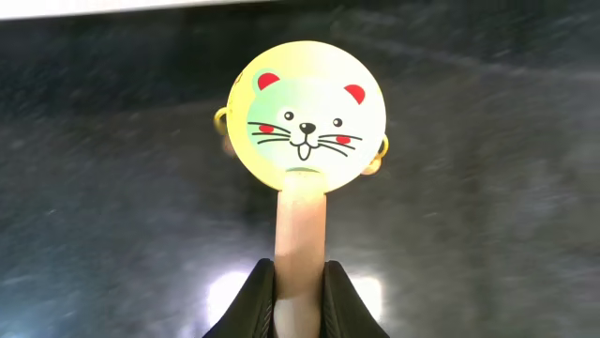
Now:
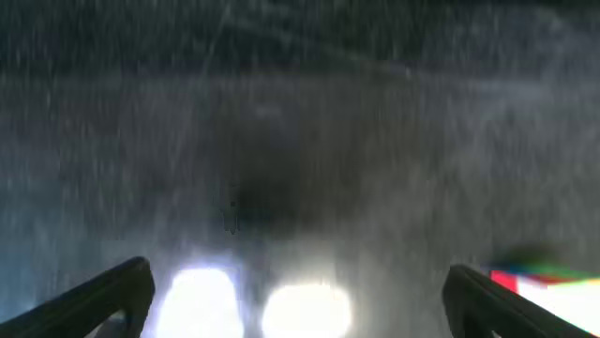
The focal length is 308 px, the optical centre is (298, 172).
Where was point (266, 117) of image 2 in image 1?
hidden
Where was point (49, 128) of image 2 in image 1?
[179, 160]
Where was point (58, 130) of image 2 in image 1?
[188, 161]
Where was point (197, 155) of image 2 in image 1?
hidden
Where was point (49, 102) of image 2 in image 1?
[176, 135]
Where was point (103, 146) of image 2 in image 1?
[232, 174]
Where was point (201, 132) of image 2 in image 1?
hidden
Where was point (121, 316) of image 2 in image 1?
on the gripper
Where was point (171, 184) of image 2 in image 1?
hidden
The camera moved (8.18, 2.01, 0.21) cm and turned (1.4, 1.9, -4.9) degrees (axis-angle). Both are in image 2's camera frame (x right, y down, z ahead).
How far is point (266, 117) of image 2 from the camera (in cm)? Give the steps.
Same point in image 1: hidden, so can't triangulate
Depth by eye ≈ 22.9 cm
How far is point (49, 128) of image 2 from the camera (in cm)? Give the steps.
Same point in image 1: (179, 160)
Lens distortion: small
Without the rotation = (179, 160) rotated by (-1.4, -1.9, 4.9) degrees = (168, 157)
Parallax in x = 168 - 49 = 119 px
Pixels from centre = 168 - 298 = -130 px
Depth = (focal length · move right - pixels from centre · move ahead) / parallax = (308 · 8.18 - (-130) · 0.21) / 119 = (2519.44 - (-27.3)) / 119 = 2546.74 / 119 = 21.4 cm
